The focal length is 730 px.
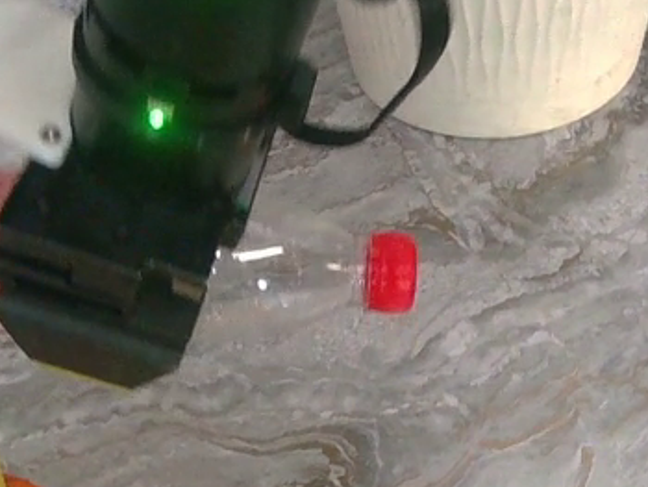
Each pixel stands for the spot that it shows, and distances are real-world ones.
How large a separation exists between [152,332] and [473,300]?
234 mm

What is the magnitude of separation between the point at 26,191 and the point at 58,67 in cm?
4.2

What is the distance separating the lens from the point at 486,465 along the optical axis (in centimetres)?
35.3

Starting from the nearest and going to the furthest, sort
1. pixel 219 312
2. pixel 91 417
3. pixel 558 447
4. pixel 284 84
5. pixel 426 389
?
pixel 284 84 → pixel 558 447 → pixel 426 389 → pixel 91 417 → pixel 219 312

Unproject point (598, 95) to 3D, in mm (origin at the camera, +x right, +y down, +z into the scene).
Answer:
(189, -102, 486)

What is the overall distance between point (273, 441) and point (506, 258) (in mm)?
170

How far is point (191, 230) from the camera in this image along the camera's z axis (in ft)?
0.711

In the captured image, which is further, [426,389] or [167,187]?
[426,389]

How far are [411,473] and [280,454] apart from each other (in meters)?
0.067

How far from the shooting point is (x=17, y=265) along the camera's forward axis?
0.214 meters

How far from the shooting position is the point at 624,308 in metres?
0.394

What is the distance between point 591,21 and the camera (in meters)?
0.425

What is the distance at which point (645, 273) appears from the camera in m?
0.405

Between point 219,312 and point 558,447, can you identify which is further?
point 219,312

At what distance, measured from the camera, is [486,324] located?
15.85 inches

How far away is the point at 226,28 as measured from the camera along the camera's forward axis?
0.166 meters

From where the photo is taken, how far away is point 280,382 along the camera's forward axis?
40.3cm

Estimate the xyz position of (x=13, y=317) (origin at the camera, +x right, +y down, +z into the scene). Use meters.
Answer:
(-0.095, 0.022, 0.227)

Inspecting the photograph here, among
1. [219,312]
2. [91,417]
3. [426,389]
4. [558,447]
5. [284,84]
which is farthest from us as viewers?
[219,312]

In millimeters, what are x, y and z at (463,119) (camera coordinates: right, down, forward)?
(94, -84, 484)

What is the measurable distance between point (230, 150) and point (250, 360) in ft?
0.753

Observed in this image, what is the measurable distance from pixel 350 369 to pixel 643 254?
0.594 ft

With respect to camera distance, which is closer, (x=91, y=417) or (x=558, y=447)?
(x=558, y=447)
